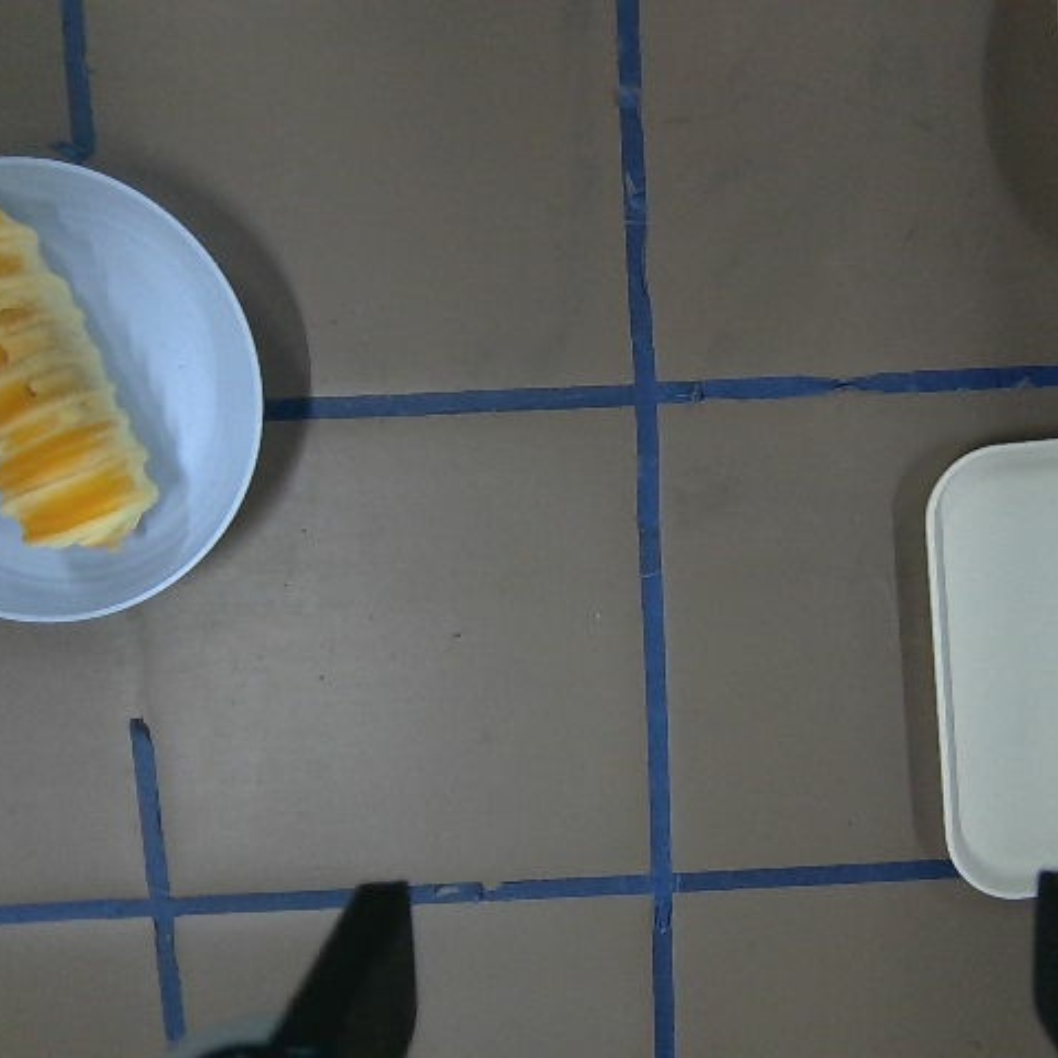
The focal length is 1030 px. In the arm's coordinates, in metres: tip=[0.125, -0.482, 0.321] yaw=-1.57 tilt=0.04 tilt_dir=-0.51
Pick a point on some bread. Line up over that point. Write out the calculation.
Bread: at (31, 375)
Spot straight below the gripper: (654, 600)
Offset right in the image ≈ -0.258 m
Offset up in the image ≈ 0.108 m
Image right, in the arm's axes = (cos(yaw), sin(yaw)) = (cos(-1.57), sin(-1.57)) = (0.001, -1.000)
Image up, in the arm's axes = (-sin(yaw), cos(yaw)) = (1.000, 0.001)
Move = offset right * image right + offset up * image up = -0.258 * (0.001, -1.000) + 0.108 * (1.000, 0.001) = (0.108, 0.258) m
Target = tip + move = (0.125, -0.482) + (0.108, 0.258) = (0.233, -0.224) m
Distance to move = sqrt(0.108^2 + 0.258^2) = 0.280 m
Lined up already (within 0.02 m)? 0.280 >= 0.02, so no
